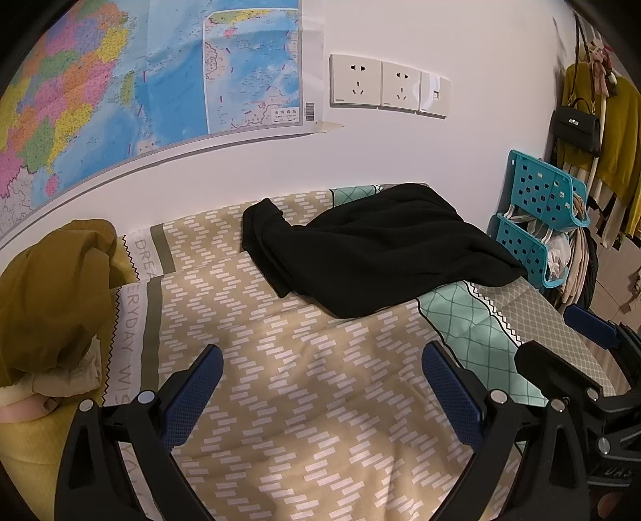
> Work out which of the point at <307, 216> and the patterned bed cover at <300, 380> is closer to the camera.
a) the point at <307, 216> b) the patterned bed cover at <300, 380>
b) the patterned bed cover at <300, 380>
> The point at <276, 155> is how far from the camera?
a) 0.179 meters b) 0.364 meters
b) 0.364 meters
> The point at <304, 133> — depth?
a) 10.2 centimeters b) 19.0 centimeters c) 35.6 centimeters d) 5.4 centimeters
c) 35.6 centimeters
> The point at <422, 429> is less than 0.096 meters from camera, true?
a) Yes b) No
b) No
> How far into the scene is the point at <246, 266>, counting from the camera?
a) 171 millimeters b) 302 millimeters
b) 302 millimeters
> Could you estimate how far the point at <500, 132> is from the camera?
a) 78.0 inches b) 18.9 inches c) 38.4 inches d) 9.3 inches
b) 18.9 inches
